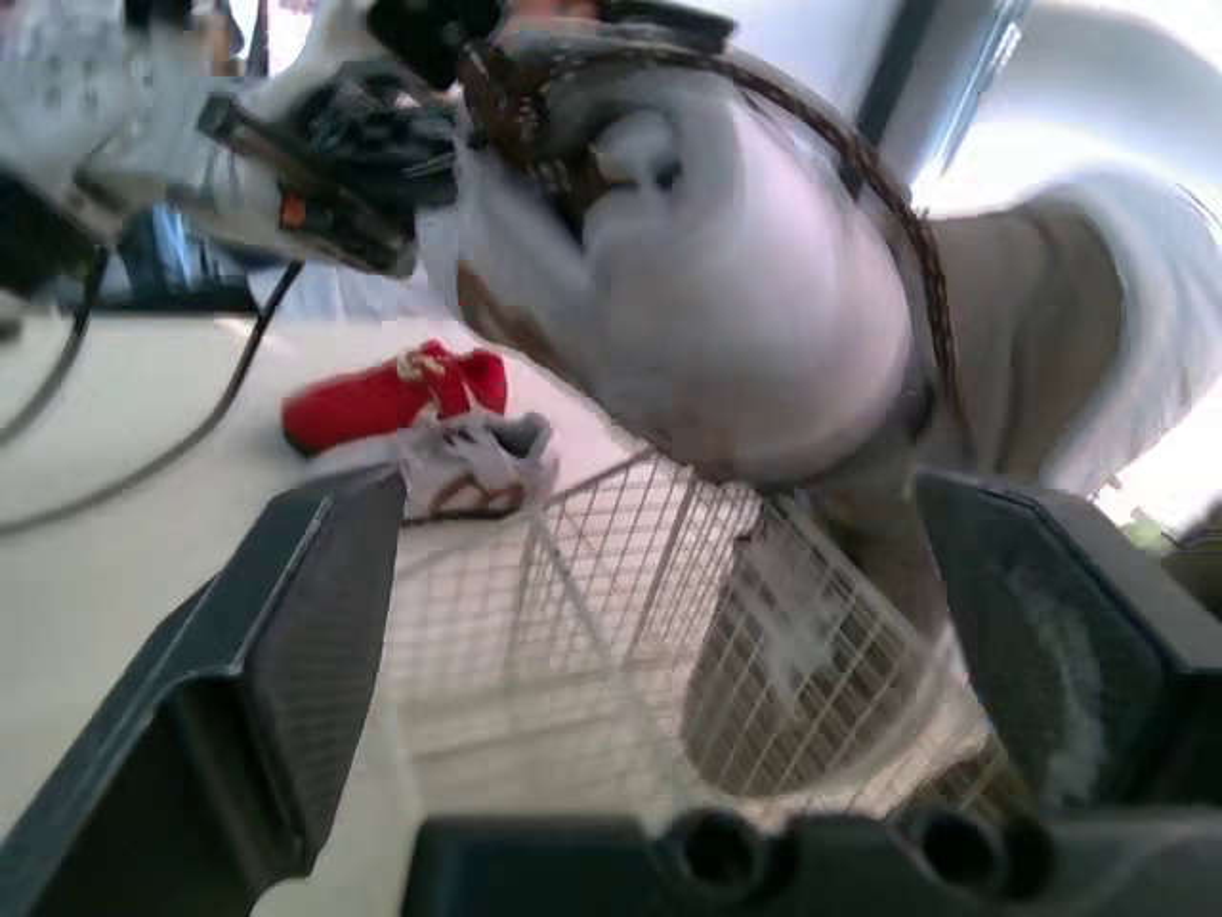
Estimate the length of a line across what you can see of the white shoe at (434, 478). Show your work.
Actual size ≈ 6.2 cm
Opposite edges: (432, 426), (437, 520)
Size in pixels = sqrt((437 - 432)^2 + (520 - 426)^2) = 94 px
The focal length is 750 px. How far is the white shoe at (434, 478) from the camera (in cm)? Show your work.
Depth = focal length * actual size / size in pixels = 750 * 6.2 / 94 = 49.5 cm
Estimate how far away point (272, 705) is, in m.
0.062
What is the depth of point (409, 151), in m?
0.227
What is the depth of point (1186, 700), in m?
0.059
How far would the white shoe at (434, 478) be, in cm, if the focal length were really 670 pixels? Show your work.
Depth = focal length * actual size / size in pixels = 670 * 6.2 / 94 = 44.2 cm
